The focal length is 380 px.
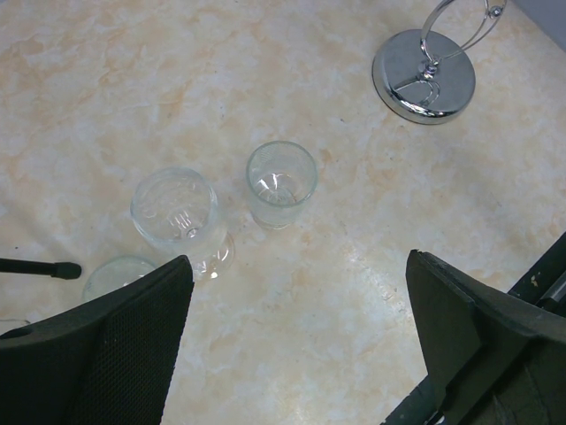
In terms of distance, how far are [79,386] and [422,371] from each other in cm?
42.7

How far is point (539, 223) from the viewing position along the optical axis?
1.593 ft

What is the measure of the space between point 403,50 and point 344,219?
263 mm

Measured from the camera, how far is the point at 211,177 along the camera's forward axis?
47.2cm

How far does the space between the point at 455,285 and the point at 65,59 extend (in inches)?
22.01

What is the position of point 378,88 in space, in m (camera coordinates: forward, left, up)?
(0.517, -0.132, 0.171)

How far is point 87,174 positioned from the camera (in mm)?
461

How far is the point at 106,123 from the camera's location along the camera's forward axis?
18.97 inches

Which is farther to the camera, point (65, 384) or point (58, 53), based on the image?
point (58, 53)

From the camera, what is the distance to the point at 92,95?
1.612 ft

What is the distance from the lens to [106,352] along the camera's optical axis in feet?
0.274

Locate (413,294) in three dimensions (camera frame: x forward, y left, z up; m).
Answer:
(0.139, -0.048, -0.030)

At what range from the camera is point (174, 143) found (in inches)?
18.92

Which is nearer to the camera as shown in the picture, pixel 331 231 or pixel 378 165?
pixel 331 231

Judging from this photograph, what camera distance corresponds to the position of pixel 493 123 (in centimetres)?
52.5

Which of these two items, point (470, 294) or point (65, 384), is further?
point (470, 294)

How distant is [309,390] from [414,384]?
0.119m

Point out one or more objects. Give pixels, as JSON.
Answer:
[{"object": "tumbler", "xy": [281, 185]}]
